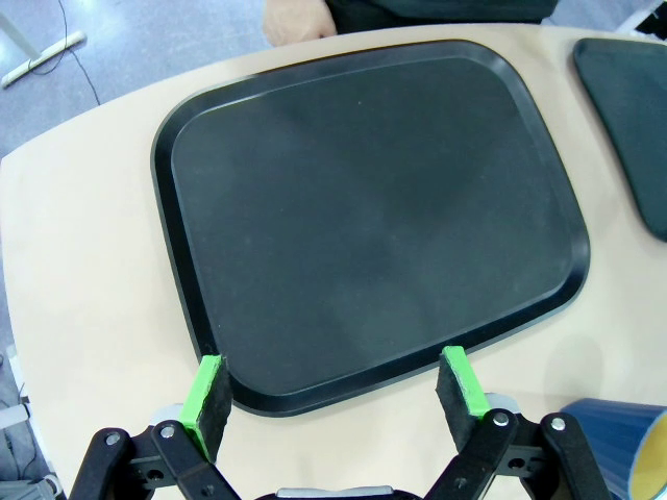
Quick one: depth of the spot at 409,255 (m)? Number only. 0.285
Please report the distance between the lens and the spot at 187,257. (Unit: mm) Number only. 268
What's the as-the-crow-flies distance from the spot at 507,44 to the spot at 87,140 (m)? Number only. 0.431
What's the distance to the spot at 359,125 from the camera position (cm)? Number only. 29.7
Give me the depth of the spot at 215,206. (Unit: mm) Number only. 278
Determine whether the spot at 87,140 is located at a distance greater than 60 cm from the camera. No.
